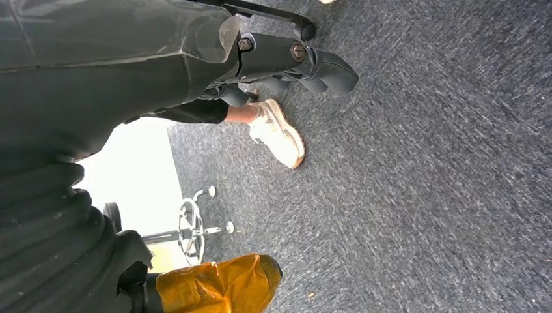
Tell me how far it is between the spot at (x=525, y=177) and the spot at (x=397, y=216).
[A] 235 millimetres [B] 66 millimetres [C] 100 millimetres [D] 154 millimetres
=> [A] 235 millimetres
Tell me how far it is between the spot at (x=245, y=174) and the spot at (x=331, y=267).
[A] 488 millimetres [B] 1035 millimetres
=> [A] 488 millimetres
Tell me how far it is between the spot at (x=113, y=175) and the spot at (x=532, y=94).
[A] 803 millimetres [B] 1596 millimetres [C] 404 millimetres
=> [B] 1596 millimetres
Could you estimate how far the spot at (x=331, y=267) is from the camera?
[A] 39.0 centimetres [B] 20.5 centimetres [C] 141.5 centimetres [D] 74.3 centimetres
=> [D] 74.3 centimetres
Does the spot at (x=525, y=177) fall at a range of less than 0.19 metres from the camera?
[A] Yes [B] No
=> [B] No
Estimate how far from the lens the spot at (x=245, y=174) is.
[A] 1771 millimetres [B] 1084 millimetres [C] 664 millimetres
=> [B] 1084 millimetres
